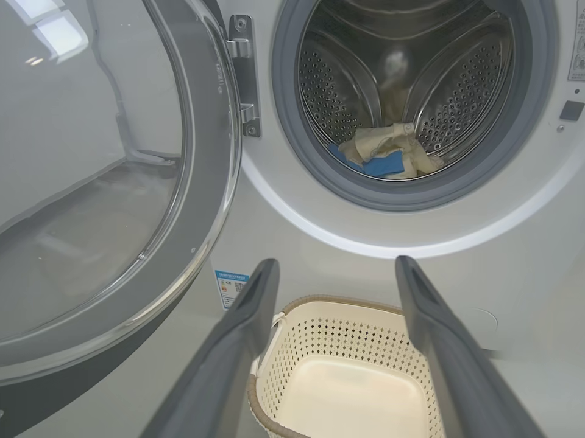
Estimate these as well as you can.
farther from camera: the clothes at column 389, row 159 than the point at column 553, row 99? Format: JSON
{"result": true}
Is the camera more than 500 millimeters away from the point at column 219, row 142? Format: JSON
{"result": false}
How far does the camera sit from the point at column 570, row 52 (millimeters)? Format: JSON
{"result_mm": 278}
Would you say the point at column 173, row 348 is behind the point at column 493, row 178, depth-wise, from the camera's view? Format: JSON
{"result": true}
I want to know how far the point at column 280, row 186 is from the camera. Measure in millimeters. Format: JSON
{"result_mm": 451}
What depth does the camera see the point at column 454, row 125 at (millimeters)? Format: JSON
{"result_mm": 649}
